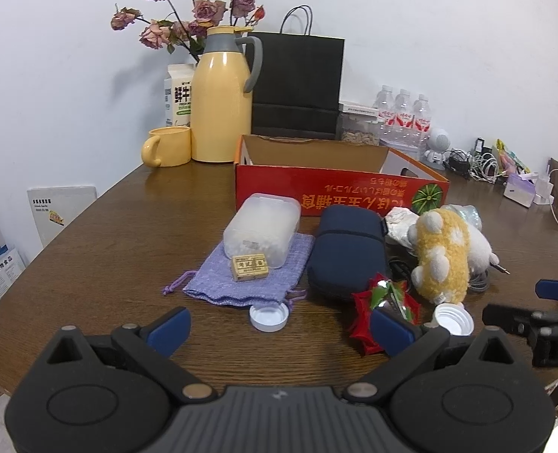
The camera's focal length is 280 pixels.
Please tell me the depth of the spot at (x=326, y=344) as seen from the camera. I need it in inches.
about 8 inches

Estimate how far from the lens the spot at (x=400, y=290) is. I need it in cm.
about 19 centimetres

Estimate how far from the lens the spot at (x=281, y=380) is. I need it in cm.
about 17 centimetres

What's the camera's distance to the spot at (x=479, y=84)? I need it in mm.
about 710 millimetres

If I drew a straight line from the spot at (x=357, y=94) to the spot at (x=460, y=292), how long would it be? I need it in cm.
about 72 centimetres

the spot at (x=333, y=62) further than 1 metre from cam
no

